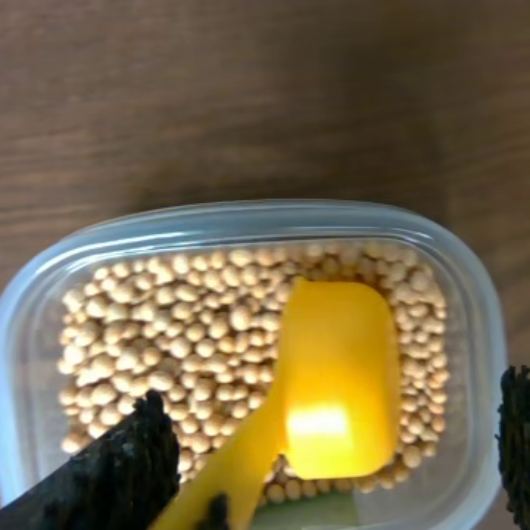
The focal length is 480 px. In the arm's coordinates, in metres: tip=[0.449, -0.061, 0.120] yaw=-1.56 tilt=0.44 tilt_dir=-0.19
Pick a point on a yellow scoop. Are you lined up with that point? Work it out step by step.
Yellow scoop: at (323, 421)
Going straight down, the gripper lands at: (305, 377)
Gap right in the image ≈ 0.005 m
Gap up in the image ≈ -0.014 m
Image right, in the arm's axes = (cos(yaw), sin(yaw)) = (cos(-1.56), sin(-1.56)) = (0.011, -1.000)
Image up, in the arm's axes = (-sin(yaw), cos(yaw)) = (1.000, 0.011)
Move = gap right · image right + gap up · image up = 0.005 · (0.011, -1.000) + (-0.014) · (1.000, 0.011) = (-0.014, -0.005) m
Goal = tip + move = (0.449, -0.061) + (-0.014, -0.005) = (0.435, -0.066) m
Distance to move = √((-0.014)² + (-0.005)²) = 0.015 m
Lined up (within 0.02 m)? 0.015 < 0.02, so yes
